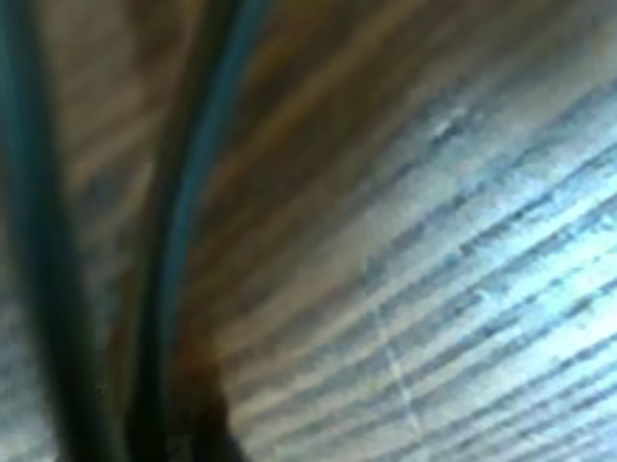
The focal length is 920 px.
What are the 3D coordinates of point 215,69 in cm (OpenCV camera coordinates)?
(-0.7, -1.3, 7.1)

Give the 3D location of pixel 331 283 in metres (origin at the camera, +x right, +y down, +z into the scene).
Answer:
(0.002, 0.005, 0.085)

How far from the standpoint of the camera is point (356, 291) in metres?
0.09

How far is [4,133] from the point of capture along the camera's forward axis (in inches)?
2.98

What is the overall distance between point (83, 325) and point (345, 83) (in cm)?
3.7

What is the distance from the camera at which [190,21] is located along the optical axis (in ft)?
0.23

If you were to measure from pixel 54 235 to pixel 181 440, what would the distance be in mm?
28

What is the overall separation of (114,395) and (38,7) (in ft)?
0.14

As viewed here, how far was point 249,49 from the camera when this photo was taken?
0.07 meters

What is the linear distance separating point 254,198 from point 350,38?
1.7 centimetres

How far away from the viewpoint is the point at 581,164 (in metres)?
0.08

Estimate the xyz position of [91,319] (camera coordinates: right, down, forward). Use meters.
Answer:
(-0.021, 0.009, 0.088)

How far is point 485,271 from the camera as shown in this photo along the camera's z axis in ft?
0.27

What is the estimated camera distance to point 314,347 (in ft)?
0.29

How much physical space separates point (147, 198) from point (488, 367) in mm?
36

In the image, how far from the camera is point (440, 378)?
3.60 inches

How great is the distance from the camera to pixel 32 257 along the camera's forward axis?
8.4 cm

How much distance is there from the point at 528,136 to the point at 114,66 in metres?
0.03
